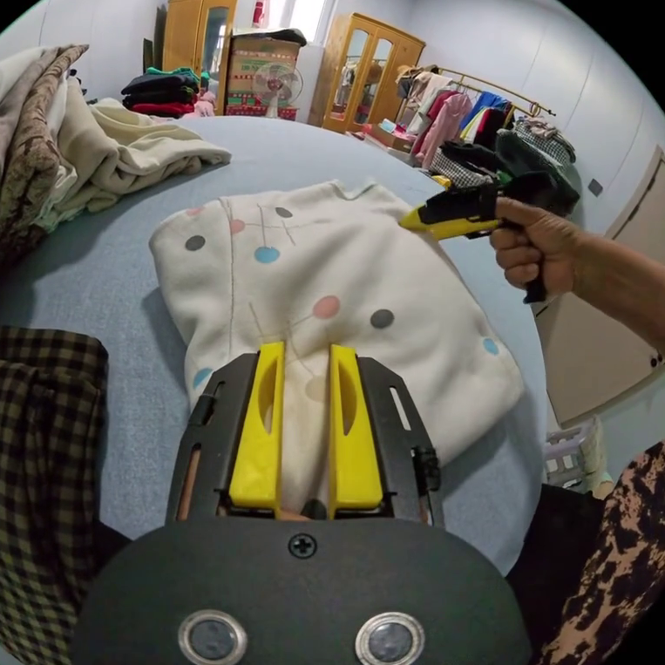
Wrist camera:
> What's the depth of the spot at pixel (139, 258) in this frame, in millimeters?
224mm
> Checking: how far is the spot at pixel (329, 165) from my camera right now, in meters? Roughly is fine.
0.51m
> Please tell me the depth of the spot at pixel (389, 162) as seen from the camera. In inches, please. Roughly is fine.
27in
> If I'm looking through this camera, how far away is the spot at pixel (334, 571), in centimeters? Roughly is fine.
4cm
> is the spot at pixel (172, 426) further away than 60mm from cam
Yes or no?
Yes
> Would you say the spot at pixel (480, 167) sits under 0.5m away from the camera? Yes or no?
No
